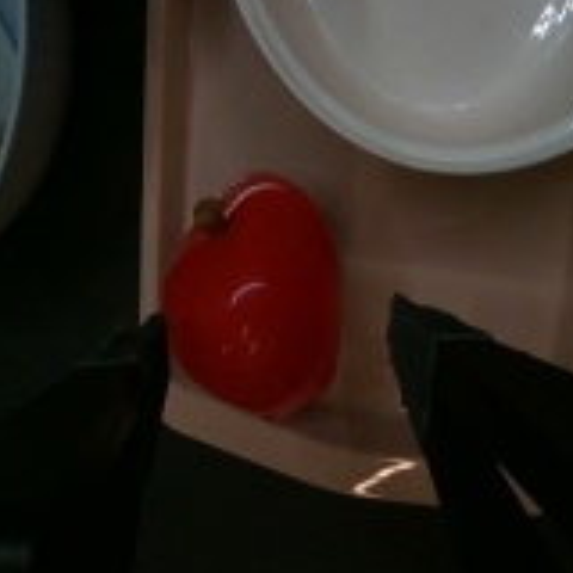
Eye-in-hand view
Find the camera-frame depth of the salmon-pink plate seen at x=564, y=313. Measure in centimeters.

18.4 centimeters

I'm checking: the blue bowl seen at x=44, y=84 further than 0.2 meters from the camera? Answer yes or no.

no

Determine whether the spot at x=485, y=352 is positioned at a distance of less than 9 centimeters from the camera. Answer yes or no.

no

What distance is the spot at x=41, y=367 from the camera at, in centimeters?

22.9 centimeters

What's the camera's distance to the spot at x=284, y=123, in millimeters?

192 millimeters

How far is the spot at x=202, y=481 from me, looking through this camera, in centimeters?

22.2 centimeters

